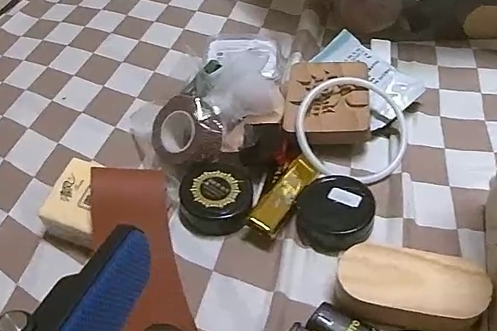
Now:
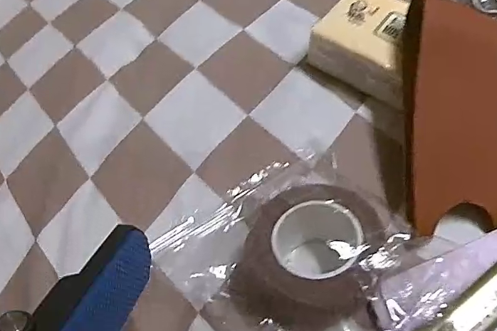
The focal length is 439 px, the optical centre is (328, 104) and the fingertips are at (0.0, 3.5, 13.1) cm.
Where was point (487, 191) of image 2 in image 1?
[171, 311]
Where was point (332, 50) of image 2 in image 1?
[55, 225]
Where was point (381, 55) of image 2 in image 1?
[84, 222]
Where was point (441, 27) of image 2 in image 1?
[105, 197]
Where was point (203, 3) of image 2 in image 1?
out of view
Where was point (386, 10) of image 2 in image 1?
[87, 181]
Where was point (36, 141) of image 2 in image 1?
out of view
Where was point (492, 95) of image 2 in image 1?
[157, 237]
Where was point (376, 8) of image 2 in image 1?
[81, 181]
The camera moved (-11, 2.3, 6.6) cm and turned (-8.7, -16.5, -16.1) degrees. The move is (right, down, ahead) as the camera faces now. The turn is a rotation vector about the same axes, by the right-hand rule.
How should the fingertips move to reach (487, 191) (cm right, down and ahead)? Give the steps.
Same point in image 1: (171, 311)
Lens distortion: too large to triangulate
Estimated depth ≈ 17.1 cm
Right of the camera ≈ 6.6 cm
Down from the camera ≈ 3.6 cm
From the fingertips = (right, down, depth) - fingertips = (6.6, 3.6, 17.1) - (0.0, 3.5, 13.1) = (6.6, 0.1, 4.0) cm
Between the fingers? no
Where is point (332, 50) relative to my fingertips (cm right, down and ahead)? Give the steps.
Same point in image 1: (55, 225)
Lens distortion: too large to triangulate
Estimated depth ≈ 20.8 cm
Right of the camera = (x - centre x) * depth / focal length = (332 - 328) * 20.8 / 439 = 0.2 cm
Down from the camera = (y - centre y) * depth / focal length = (50 - 104) * 20.8 / 439 = -2.6 cm
From the fingertips = (right, down, depth) - fingertips = (0.2, -2.6, 20.8) - (0.0, 3.5, 13.1) = (0.2, -6.1, 7.7) cm
Between the fingers? no
